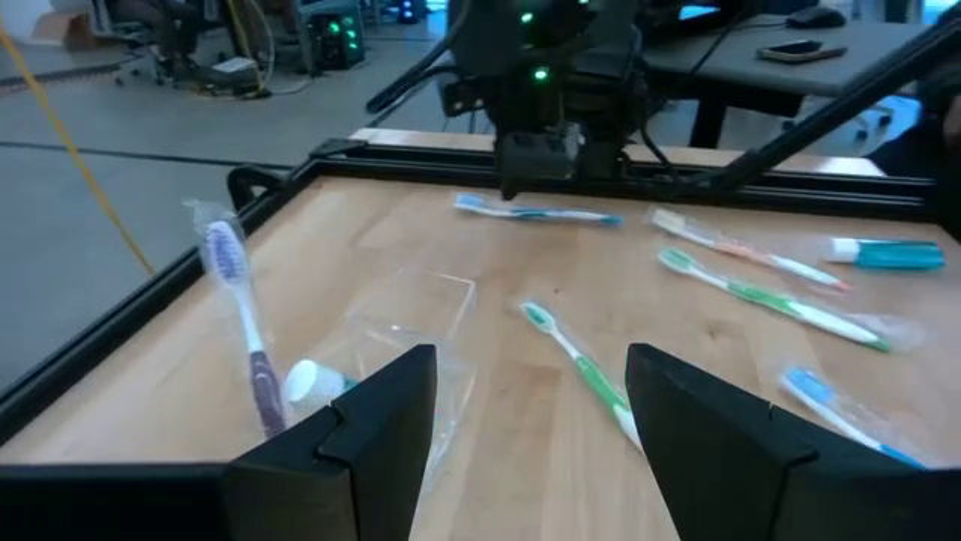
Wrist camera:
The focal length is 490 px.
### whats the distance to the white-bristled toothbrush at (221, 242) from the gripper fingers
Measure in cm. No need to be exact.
17 centimetres.

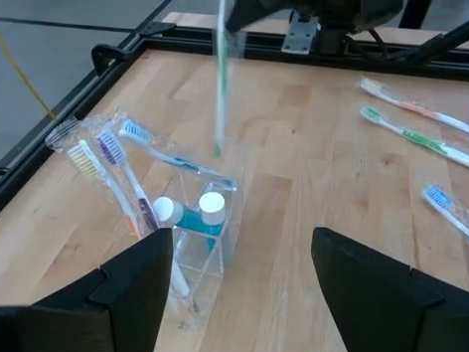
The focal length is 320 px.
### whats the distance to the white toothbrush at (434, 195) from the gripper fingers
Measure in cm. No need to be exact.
36 centimetres.

